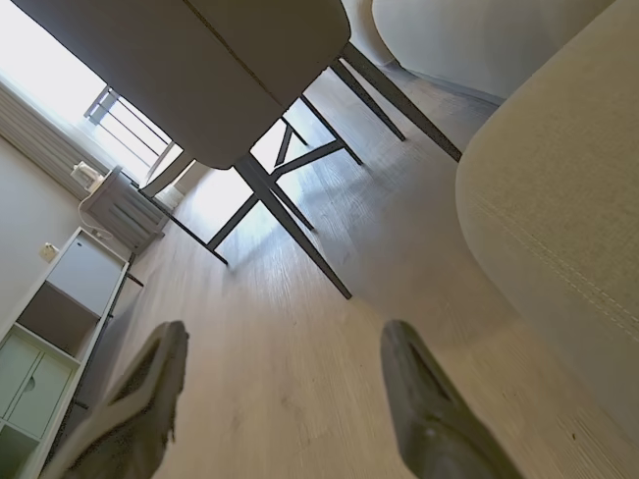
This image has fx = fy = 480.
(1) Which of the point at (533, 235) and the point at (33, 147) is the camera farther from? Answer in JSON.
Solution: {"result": "point at (33, 147)"}
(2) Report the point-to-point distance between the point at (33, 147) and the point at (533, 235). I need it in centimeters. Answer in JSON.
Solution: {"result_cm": 412}
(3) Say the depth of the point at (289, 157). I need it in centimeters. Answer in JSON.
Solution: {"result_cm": 215}
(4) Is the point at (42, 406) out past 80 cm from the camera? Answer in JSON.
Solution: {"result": true}
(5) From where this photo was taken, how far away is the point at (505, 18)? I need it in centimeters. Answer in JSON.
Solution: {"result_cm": 77}
